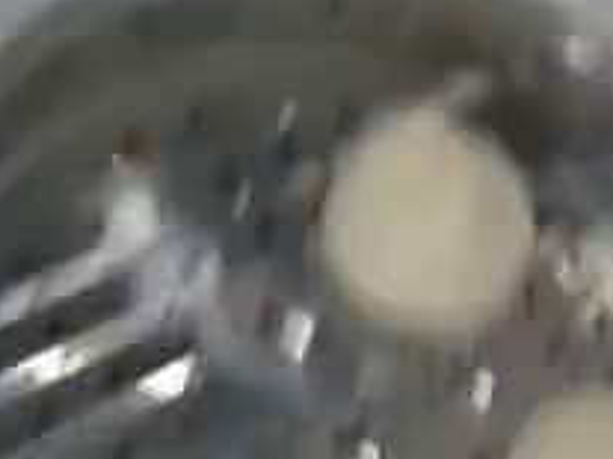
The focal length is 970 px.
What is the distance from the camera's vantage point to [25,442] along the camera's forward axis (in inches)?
12.48

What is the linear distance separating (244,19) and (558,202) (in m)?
0.129

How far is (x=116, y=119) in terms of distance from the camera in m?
0.351

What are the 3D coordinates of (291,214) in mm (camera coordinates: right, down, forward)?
(-4, -5, 357)

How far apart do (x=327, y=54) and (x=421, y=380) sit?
121 mm

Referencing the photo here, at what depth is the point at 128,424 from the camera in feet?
1.065

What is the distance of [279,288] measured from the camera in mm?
348

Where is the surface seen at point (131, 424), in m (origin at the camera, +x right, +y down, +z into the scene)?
(-0.056, 0.064, 0.325)

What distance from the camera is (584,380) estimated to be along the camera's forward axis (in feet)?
1.176

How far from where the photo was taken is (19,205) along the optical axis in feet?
1.110

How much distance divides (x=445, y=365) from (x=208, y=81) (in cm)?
13.1

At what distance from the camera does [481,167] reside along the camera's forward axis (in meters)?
0.326

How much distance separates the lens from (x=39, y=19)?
0.283 metres

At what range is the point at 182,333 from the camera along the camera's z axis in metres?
0.337

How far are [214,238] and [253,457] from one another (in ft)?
0.252

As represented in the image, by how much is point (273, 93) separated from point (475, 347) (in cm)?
11.8

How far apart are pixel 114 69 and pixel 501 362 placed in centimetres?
16.8

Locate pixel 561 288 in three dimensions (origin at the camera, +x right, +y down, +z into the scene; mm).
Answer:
(99, 22, 367)
